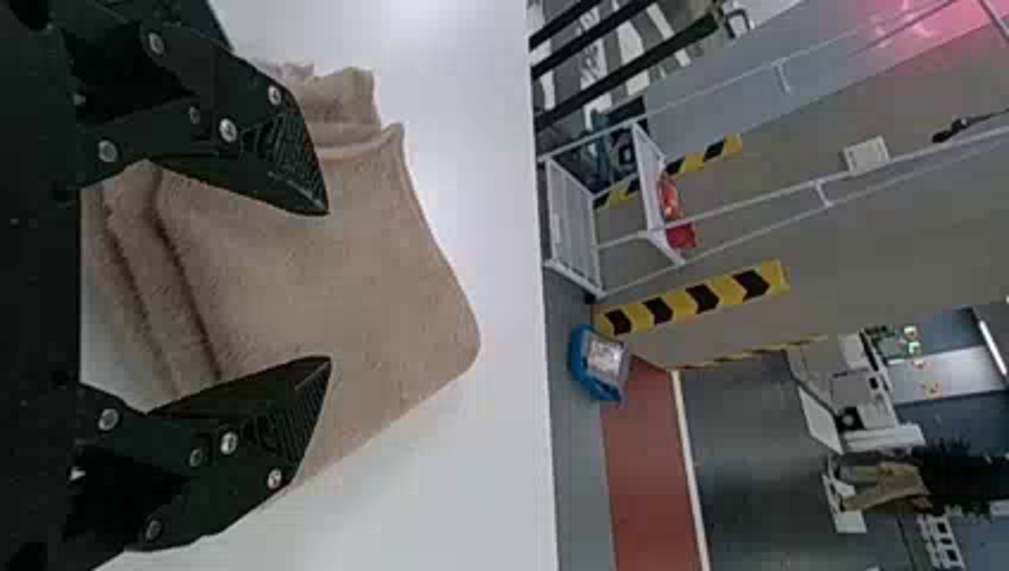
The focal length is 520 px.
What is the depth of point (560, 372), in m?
2.036
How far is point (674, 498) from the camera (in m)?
2.505
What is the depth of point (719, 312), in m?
2.118
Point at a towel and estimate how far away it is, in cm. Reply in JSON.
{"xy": [246, 286], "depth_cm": 25.4}
